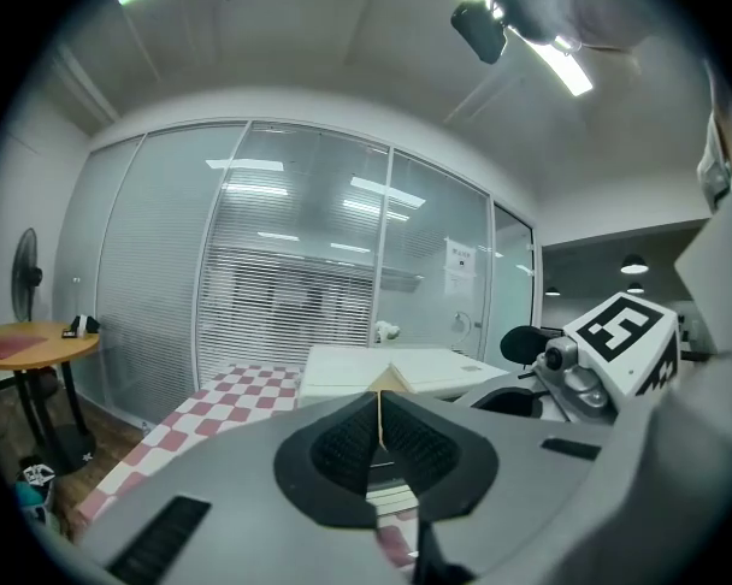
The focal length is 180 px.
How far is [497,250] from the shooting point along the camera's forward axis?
1.462 m

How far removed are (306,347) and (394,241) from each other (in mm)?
853

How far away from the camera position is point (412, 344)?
117.7cm

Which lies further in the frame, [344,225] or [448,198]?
[448,198]

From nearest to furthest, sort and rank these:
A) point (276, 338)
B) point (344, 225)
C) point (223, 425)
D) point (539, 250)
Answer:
1. point (223, 425)
2. point (276, 338)
3. point (344, 225)
4. point (539, 250)

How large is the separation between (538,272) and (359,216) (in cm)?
216.6

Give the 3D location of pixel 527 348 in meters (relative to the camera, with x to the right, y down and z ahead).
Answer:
(0.472, 0.162, 0.406)

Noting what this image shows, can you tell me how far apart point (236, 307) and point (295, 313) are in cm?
34.2

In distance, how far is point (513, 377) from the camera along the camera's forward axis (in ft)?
0.399

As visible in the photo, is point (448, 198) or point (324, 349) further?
point (448, 198)

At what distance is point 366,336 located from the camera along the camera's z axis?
1.092 meters

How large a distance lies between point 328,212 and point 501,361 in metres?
1.987

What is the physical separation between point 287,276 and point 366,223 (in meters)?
0.581

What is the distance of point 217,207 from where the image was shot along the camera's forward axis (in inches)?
34.41

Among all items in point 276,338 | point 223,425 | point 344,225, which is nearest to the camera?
point 223,425

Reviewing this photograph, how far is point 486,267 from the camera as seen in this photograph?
54.64 inches

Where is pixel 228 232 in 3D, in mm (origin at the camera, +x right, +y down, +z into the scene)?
(-802, -350, 899)

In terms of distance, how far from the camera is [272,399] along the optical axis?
584 millimetres

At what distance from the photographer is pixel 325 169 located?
1055 mm

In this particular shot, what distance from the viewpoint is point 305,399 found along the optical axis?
0.205 meters

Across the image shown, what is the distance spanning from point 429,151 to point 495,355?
1.925 m

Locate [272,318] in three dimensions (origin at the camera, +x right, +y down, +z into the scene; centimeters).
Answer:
(-52.6, 14.3, 96.0)

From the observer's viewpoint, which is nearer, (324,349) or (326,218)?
(324,349)
